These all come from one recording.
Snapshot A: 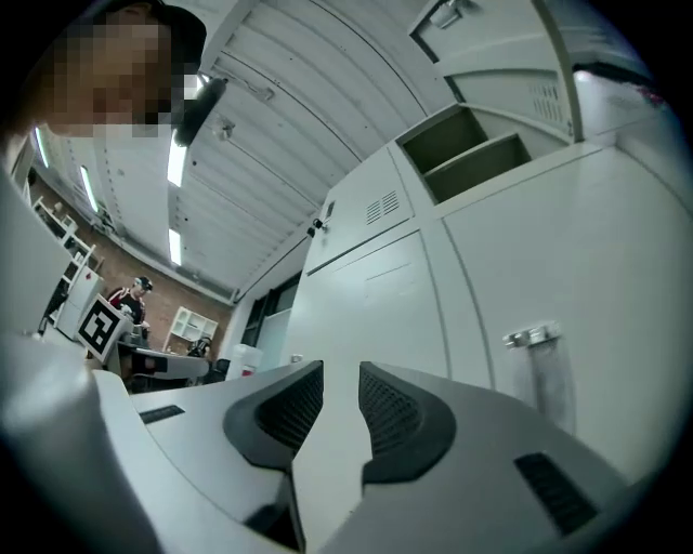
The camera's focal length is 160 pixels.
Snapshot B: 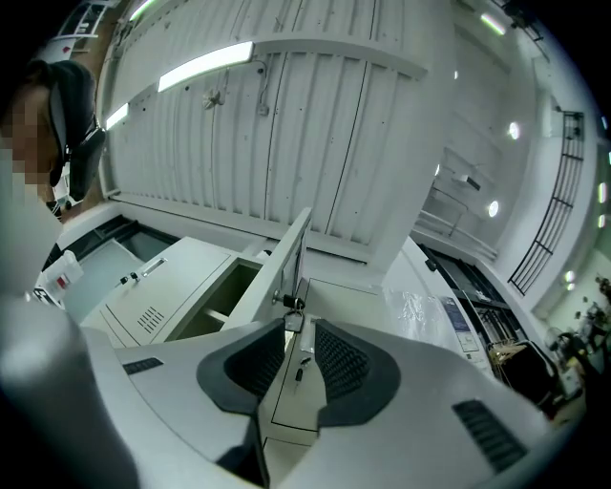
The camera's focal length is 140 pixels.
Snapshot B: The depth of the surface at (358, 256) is 1.47 meters.
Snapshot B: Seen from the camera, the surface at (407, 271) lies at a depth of 1.54 meters.
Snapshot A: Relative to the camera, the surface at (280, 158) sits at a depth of 1.37 meters.
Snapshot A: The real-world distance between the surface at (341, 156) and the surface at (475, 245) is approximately 1.69 meters.
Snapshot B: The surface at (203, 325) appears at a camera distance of 0.38 meters.
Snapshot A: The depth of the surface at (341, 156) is 1.35 meters.
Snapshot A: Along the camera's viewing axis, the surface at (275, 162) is 1.41 meters out.
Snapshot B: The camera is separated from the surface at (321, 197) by 1.41 meters.
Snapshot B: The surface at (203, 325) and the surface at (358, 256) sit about 1.43 meters from each other.
